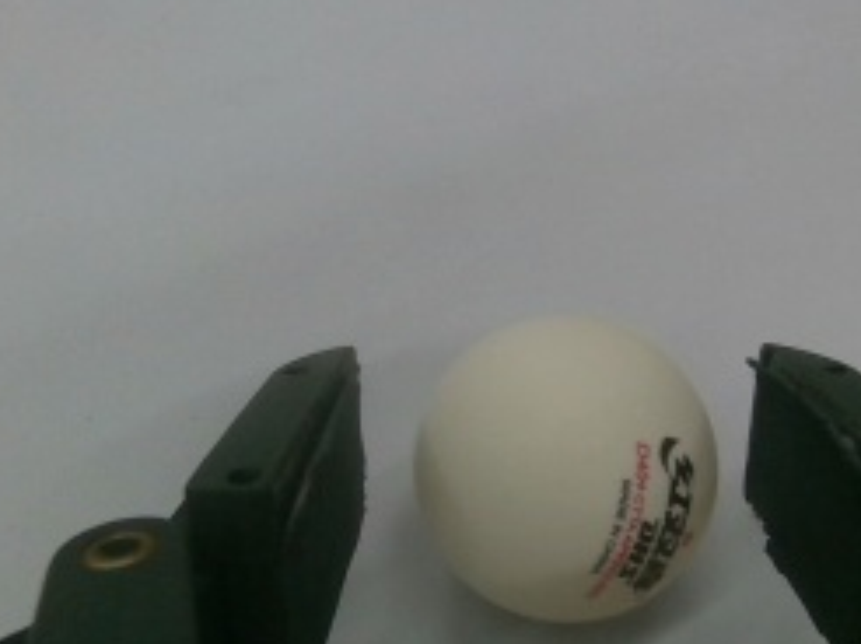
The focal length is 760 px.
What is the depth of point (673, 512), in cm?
8.7
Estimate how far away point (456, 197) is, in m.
0.154
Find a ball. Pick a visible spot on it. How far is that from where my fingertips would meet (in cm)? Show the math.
Where the fingertips would meet: pixel (548, 407), depth ≈ 11.4 cm
Ball: pixel (565, 463), depth ≈ 8.5 cm
Forward = object depth - fingertip depth = 8.5 - 11.4 = -2.9 cm
Right of the fingertips ≈ 0.0 cm
Down from the fingertips ≈ 0.4 cm
Total distance = √(forward² + right² + down²) = √((-2.9)² + 0.0² + 0.4²) = 2.9 cm
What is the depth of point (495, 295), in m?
0.142
